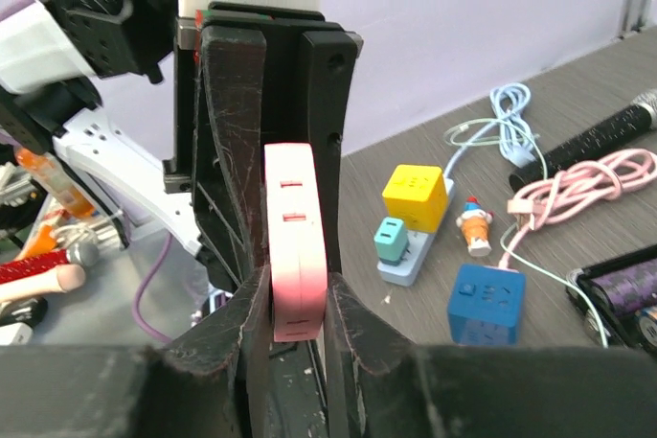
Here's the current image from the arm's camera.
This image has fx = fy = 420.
To push the blue cube socket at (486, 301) out of the shot without it ever being centred, should the camera turn right or left? -> Left
Drawing a vertical line through the blue cube socket, how many of the pink power strip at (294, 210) and the blue cube socket lie strictly to its right in the picture: one or none? -> None
If the pink power strip and the blue cube socket were towed in a line straight toward the camera, would the pink power strip be in front? -> Yes
Compared with the blue cube socket, does the pink power strip need the focus ring turned more toward minimum focus? -> Yes
If the robot must leave behind whichever item appears nearer the bottom of the photo, which of the pink power strip or the blue cube socket does it take? -> The pink power strip
